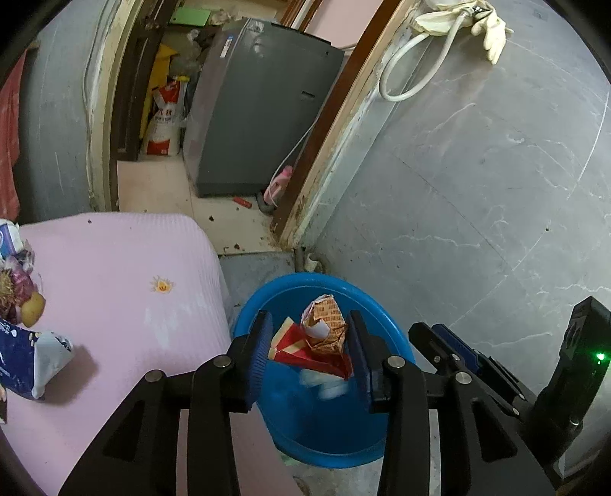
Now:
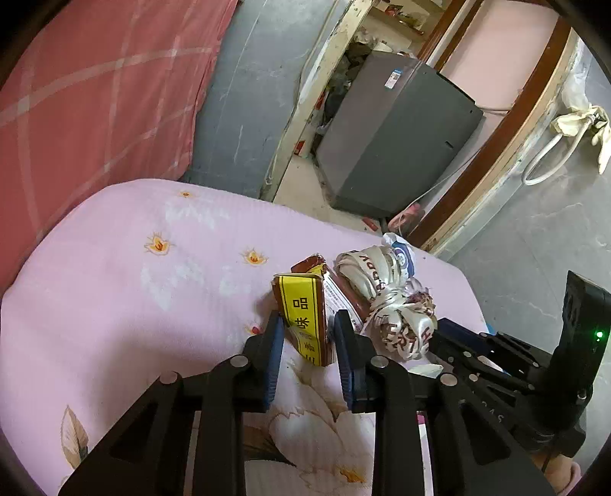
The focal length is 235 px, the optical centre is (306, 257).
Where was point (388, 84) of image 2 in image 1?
[222, 53]
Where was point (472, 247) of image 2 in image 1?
[351, 193]
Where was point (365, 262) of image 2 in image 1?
out of view
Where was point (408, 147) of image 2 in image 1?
[257, 110]
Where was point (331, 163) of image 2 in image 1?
[190, 153]
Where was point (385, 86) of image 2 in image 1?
[220, 56]
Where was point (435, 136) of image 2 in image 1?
[287, 90]
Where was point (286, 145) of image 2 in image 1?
[95, 154]
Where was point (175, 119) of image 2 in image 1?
out of view
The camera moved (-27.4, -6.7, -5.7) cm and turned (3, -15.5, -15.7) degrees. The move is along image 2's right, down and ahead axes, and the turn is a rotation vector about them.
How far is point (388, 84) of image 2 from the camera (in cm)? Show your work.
In image 1: (222, 53)
Lens distortion: too large to triangulate
Depth by eye ≈ 75.5 cm
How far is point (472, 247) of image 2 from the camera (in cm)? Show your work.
In image 1: (351, 193)
Lens distortion: too large to triangulate
Depth by eye ≈ 81.9 cm
